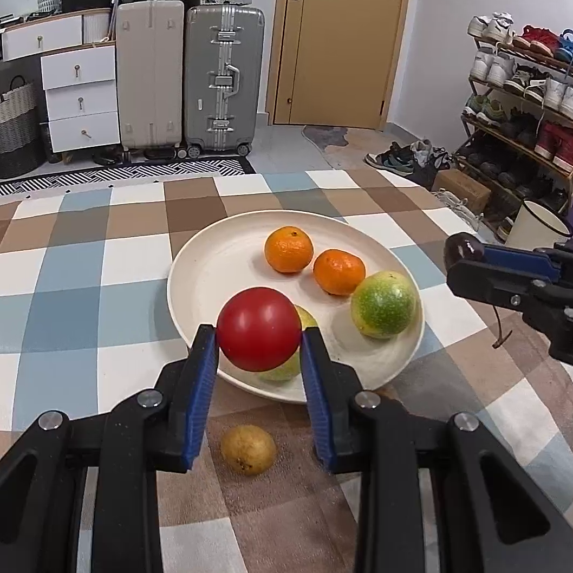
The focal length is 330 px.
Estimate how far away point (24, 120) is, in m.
1.197
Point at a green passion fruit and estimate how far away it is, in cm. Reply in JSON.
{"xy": [384, 304], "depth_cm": 20.9}
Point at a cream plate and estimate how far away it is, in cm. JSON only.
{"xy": [214, 256], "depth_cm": 28.5}
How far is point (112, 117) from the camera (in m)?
1.327
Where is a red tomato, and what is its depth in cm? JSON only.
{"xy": [258, 328], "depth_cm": 10.8}
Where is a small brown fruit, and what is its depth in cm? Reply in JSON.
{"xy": [247, 449], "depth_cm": 14.6}
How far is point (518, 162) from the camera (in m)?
1.183
